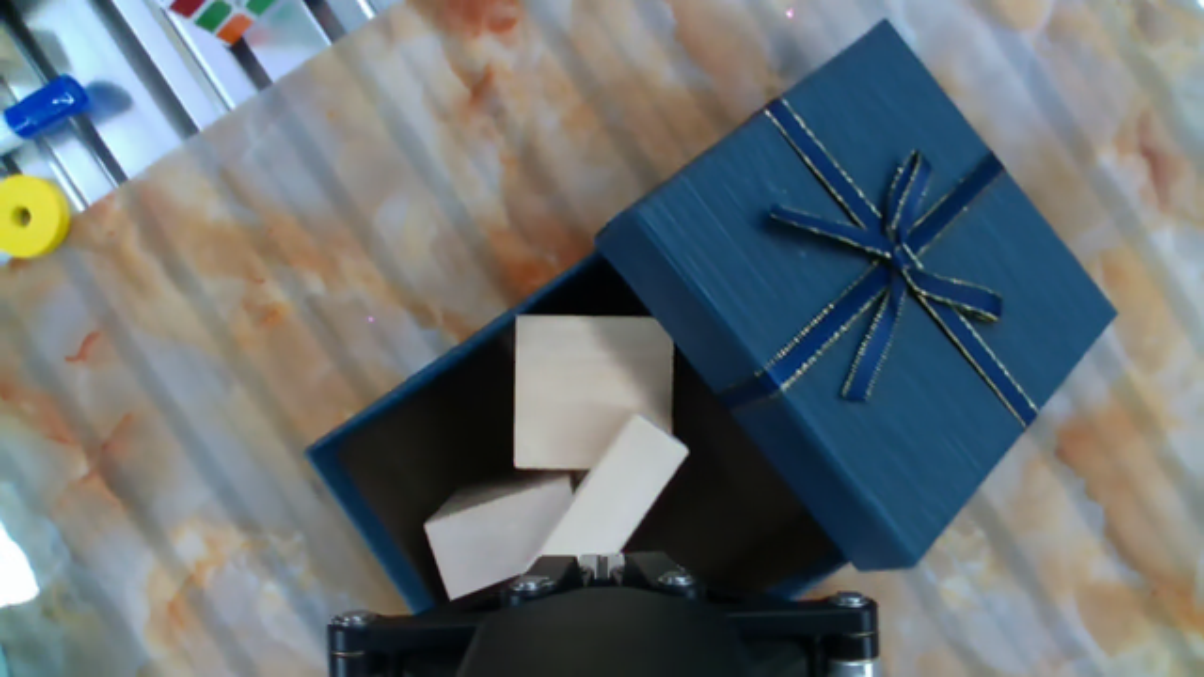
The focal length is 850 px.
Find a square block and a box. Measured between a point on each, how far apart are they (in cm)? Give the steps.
Square block: at (591, 360), depth ≈ 32.1 cm
Box: at (766, 292), depth ≈ 28.9 cm
Difference across the image ≈ 6.5 cm
Depth difference = 32.1 - 28.9 = 3.2 cm
Straight-line distance = sqrt(difference across the image^2 + depth difference^2) = sqrt(6.5^2 + 3.2^2) = 7.2 cm
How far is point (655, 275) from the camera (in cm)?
28.9
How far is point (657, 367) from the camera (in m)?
0.321
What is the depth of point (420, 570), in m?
0.335
